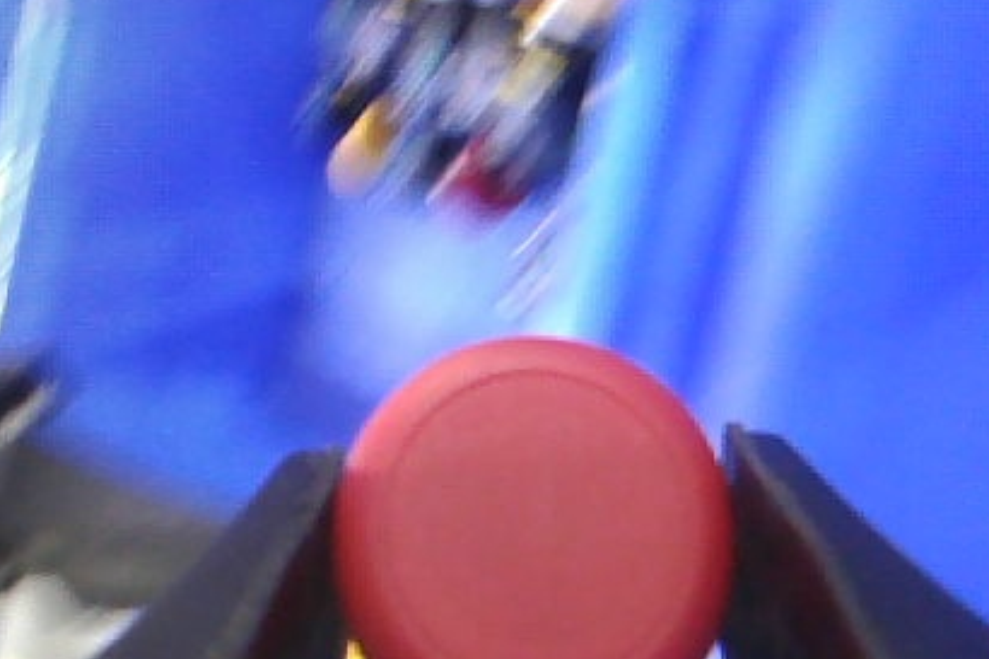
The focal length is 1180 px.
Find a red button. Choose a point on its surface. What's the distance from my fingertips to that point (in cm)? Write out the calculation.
Where the fingertips would meet: pixel (535, 530), depth: about 11.7 cm
Red button: pixel (536, 525), depth: about 9.9 cm
Forward = object depth - fingertip depth = 9.9 - 11.7 = -1.8 cm
Right of the fingertips: about 0.0 cm
Down from the fingertips: about -0.5 cm
Straight-line distance = sqrt(forward^2 + right^2 + down^2) = sqrt((-1.8)^2 + 0.0^2 + (-0.5)^2) = 1.9 cm
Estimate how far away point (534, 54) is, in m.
0.497
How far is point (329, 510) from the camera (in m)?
0.102
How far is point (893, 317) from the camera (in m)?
0.207
